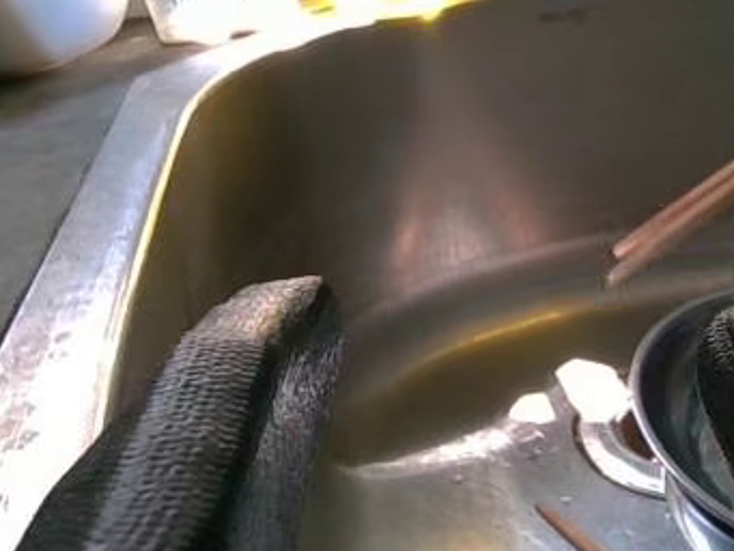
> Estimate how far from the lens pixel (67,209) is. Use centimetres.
28.0 cm
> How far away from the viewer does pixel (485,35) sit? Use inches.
19.3 in
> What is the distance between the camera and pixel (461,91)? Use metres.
0.498 m
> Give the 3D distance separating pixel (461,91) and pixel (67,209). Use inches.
10.8 in
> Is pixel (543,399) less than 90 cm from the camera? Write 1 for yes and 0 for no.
1
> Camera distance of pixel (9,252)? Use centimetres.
25.5 cm
